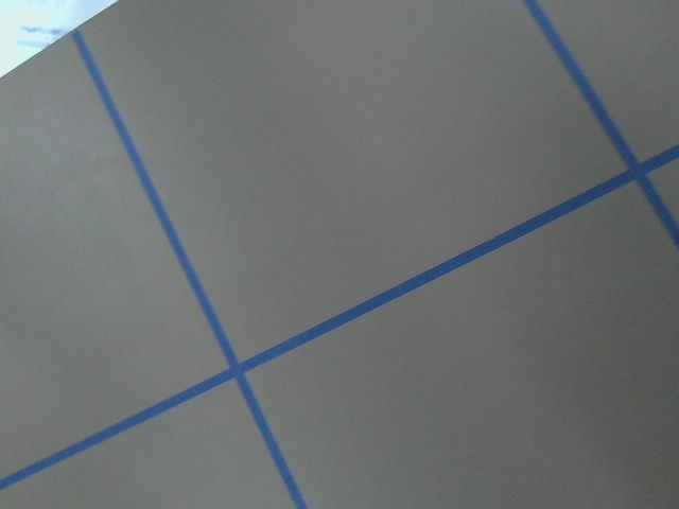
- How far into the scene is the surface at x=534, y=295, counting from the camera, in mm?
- 430 millimetres
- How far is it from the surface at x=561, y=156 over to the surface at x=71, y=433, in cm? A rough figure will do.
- 55 centimetres
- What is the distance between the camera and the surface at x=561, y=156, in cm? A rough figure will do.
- 43 centimetres
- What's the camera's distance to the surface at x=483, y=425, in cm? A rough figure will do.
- 44 centimetres
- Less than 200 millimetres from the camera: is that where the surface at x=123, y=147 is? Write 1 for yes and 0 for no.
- 0
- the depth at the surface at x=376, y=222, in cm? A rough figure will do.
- 46 centimetres
